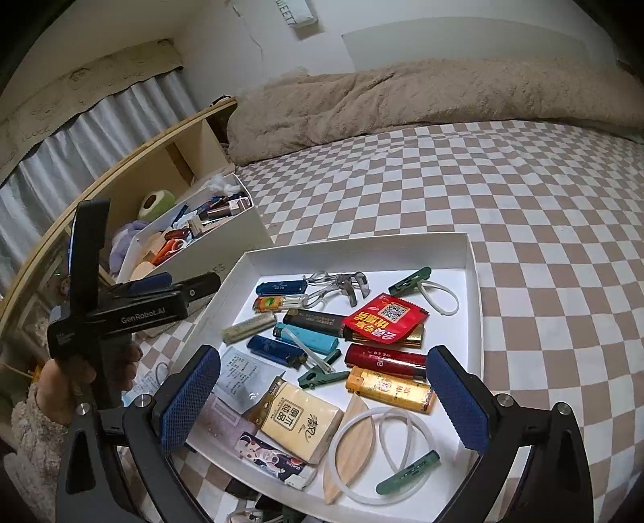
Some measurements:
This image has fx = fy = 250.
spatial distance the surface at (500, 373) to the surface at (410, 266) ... 6.3 inches
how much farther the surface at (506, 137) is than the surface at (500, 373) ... 10.4 inches
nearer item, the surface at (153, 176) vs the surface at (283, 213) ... the surface at (283, 213)
